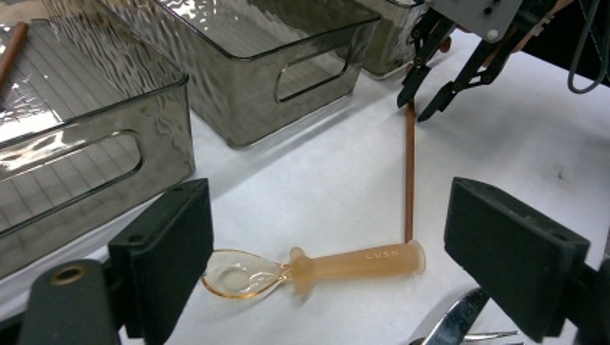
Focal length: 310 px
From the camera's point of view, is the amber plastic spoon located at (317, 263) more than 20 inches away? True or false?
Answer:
False.
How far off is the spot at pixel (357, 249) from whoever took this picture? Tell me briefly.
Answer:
The spot at pixel (357, 249) is at a depth of 7.8 inches.
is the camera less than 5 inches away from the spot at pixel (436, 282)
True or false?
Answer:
False.
